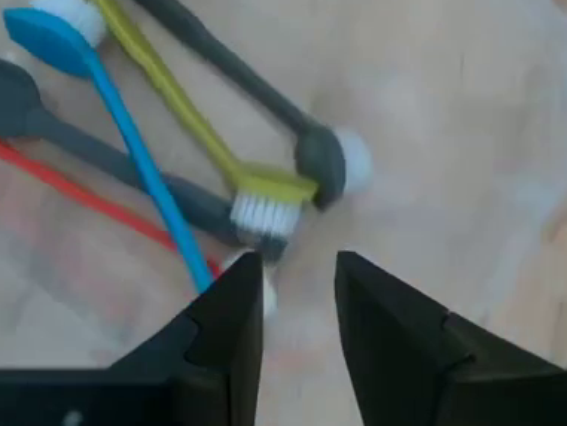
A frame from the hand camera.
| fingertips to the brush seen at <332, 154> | 160mm |
